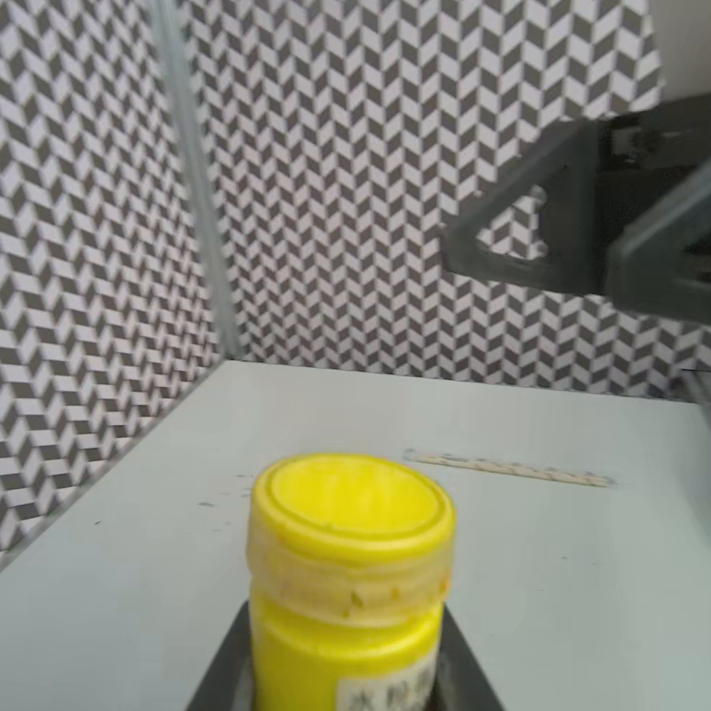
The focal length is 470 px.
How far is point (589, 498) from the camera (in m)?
0.483
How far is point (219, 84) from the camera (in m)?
0.701
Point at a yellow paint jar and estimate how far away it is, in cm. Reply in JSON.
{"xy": [350, 521], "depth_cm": 7.5}
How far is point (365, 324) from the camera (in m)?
0.774
